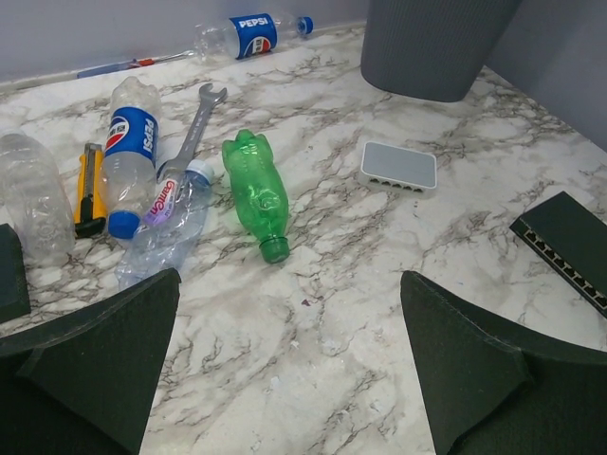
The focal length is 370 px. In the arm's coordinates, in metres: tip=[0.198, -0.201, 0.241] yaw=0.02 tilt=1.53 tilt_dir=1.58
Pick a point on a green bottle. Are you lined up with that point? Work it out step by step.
Green bottle: pixel (258, 189)
Where the gripper would land if lowered straight down: (270, 410)
Error right in the image ≈ -0.027 m
Error up in the image ≈ 0.215 m
Image right, in the arm's axes = (cos(yaw), sin(yaw)) = (cos(0.02), sin(0.02)) = (1.000, 0.020)
Image up, in the arm's axes = (-sin(yaw), cos(yaw)) = (-0.020, 1.000)
Move = error right * image right + error up * image up = -0.027 * (1.000, 0.020) + 0.215 * (-0.020, 1.000) = (-0.031, 0.214) m
Target = tip + move = (0.198, -0.201) + (-0.031, 0.214) = (0.167, 0.013) m
Distance to move = sqrt((-0.031)^2 + 0.214^2) = 0.216 m
Lined up (within 0.02 m)? 0.216 >= 0.02, so no
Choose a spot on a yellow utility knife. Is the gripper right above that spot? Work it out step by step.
Yellow utility knife: pixel (91, 212)
Where the gripper would land if lowered straight down: (270, 410)
Error right in the image ≈ -0.211 m
Error up in the image ≈ 0.194 m
Image right, in the arm's axes = (cos(yaw), sin(yaw)) = (cos(0.02), sin(0.02)) = (1.000, 0.020)
Image up, in the arm's axes = (-sin(yaw), cos(yaw)) = (-0.020, 1.000)
Move = error right * image right + error up * image up = -0.211 * (1.000, 0.020) + 0.194 * (-0.020, 1.000) = (-0.215, 0.190) m
Target = tip + move = (0.198, -0.201) + (-0.215, 0.190) = (-0.017, -0.011) m
Distance to move = sqrt((-0.215)^2 + 0.190^2) = 0.287 m
Lined up (within 0.02 m)? 0.287 >= 0.02, so no
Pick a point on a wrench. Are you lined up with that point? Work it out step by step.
Wrench: pixel (175, 165)
Where the gripper would land if lowered straight down: (270, 410)
Error right in the image ≈ -0.138 m
Error up in the image ≈ 0.288 m
Image right, in the arm's axes = (cos(yaw), sin(yaw)) = (cos(0.02), sin(0.02)) = (1.000, 0.020)
Image up, in the arm's axes = (-sin(yaw), cos(yaw)) = (-0.020, 1.000)
Move = error right * image right + error up * image up = -0.138 * (1.000, 0.020) + 0.288 * (-0.020, 1.000) = (-0.144, 0.285) m
Target = tip + move = (0.198, -0.201) + (-0.144, 0.285) = (0.054, 0.084) m
Distance to move = sqrt((-0.144)^2 + 0.285^2) = 0.319 m
Lined up (within 0.02 m)? 0.319 >= 0.02, so no
